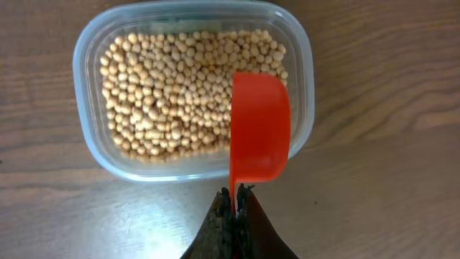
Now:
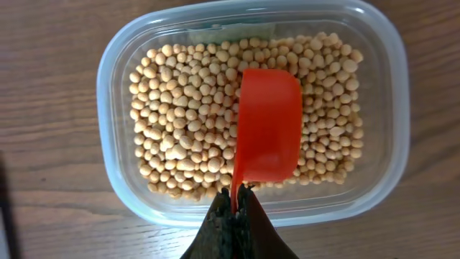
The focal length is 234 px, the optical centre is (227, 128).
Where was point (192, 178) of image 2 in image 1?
[158, 145]
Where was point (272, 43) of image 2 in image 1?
[219, 36]
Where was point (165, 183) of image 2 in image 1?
[136, 150]
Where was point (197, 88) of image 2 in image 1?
[161, 71]
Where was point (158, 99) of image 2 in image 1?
[126, 80]
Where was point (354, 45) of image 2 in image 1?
[279, 40]
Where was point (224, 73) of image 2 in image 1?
[184, 60]
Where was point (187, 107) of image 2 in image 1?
[153, 87]
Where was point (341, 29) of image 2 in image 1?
[270, 27]
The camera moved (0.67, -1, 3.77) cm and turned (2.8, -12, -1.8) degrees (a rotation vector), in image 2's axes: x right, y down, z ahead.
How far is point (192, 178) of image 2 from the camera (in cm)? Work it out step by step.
In image 1: (158, 145)
Lens distortion: small
Corrected for the turn = (158, 145) rotated by (-2.8, 12, 1.8) degrees = (208, 154)
Parallax in y = 154 - 178 = -24 px
Pixels from centre = 154 - 128 = 26 px
Depth = (focal length * move down - pixels from centre * move ahead) / parallax = (234 * (-1) - 26 * 3.77) / (-24) = (-234 - 98.02) / (-24) = -332.02 / (-24) = 13.8 cm
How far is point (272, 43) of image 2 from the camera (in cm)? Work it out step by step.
In image 1: (219, 36)
Lens distortion: small
Corrected for the turn = (219, 36) rotated by (-2.8, 12, 1.8) degrees = (271, 48)
Parallax in y = 48 - 43 = 5 px, too small to triangulate
Depth by eye ≈ 14.4 cm
